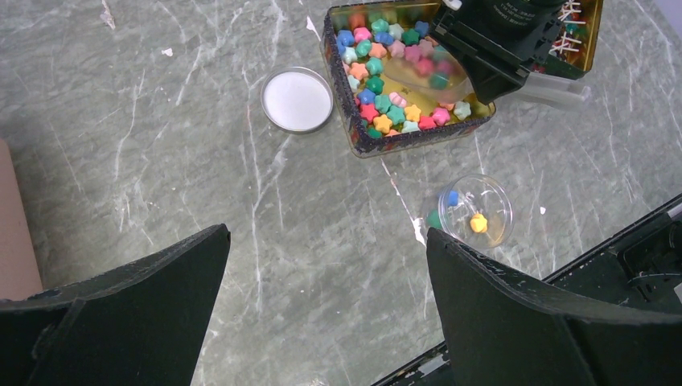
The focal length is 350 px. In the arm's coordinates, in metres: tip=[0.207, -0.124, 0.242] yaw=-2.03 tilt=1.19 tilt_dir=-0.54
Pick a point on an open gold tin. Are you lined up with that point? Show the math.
Open gold tin: at (355, 135)
Going straight down, the gripper lands at: (290, 274)
Gap right in the picture ~ 0.062 m
Gap up in the picture ~ 0.152 m
Picture right, in the arm's axes = (cos(yaw), sin(yaw)) = (cos(-2.03), sin(-2.03)) = (-0.443, -0.896)
Picture up, in the arm's axes = (-sin(yaw), cos(yaw)) = (0.896, -0.443)
Move = gap right * picture right + gap up * picture up = 0.062 * (-0.443, -0.896) + 0.152 * (0.896, -0.443) = (0.109, -0.123) m
Target = tip + move = (0.207, -0.124) + (0.109, -0.123) = (0.316, -0.247) m
Distance to move = sqrt(0.109**2 + (-0.123)**2) = 0.164 m
Lined up (within 0.02 m)? 0.164 >= 0.02, so no
